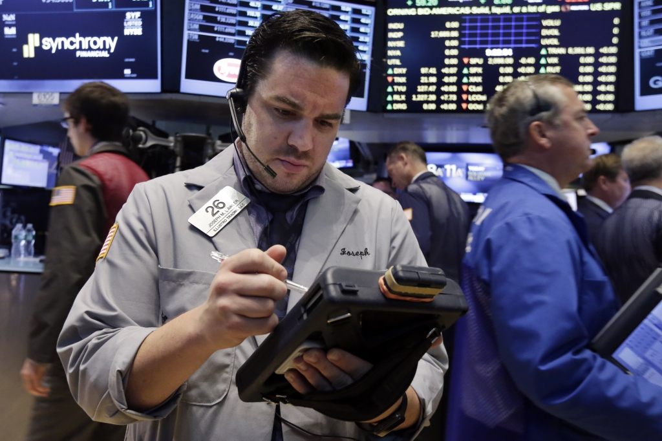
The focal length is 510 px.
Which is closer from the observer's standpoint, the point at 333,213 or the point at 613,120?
the point at 333,213

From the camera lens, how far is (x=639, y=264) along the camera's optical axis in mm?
2080

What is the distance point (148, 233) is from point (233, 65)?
2.15m

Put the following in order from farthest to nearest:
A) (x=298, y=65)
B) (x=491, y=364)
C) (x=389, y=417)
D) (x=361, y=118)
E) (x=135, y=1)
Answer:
(x=361, y=118) → (x=135, y=1) → (x=491, y=364) → (x=298, y=65) → (x=389, y=417)

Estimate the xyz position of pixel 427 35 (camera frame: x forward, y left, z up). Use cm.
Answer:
(302, -57, 110)

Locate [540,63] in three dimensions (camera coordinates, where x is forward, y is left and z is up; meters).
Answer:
(2.90, -1.20, 0.89)

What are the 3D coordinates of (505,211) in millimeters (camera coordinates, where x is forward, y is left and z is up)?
(1337, -458, 25)

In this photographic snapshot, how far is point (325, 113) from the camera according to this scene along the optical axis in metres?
1.08

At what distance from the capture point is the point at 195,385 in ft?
3.10

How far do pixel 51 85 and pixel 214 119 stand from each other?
1136 millimetres

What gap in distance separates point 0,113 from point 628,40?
16.2 feet

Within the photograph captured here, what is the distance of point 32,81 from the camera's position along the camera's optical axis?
301 cm

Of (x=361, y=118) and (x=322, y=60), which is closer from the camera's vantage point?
(x=322, y=60)

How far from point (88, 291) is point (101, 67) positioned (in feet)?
7.83

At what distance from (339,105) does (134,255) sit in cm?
53

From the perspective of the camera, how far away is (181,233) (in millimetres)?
1013

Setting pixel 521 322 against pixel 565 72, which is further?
pixel 565 72

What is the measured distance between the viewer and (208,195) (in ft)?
3.53

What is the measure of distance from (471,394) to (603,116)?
246 cm

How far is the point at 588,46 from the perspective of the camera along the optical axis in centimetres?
288

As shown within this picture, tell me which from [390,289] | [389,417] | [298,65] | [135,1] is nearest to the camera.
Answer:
[390,289]

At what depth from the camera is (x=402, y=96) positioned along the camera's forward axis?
3.09 m

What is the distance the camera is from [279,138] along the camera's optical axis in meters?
1.07
